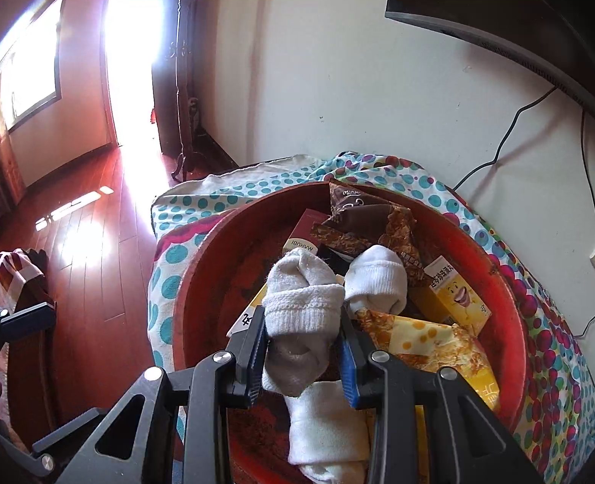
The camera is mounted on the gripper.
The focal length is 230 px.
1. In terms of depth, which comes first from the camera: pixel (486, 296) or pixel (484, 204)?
pixel (486, 296)
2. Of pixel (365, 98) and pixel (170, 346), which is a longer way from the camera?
pixel (365, 98)
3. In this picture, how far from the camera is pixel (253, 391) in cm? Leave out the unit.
6.9
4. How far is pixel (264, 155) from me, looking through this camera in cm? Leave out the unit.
102.4
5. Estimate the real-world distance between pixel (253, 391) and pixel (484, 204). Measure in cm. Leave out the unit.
46.2
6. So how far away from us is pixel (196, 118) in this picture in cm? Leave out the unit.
183.0
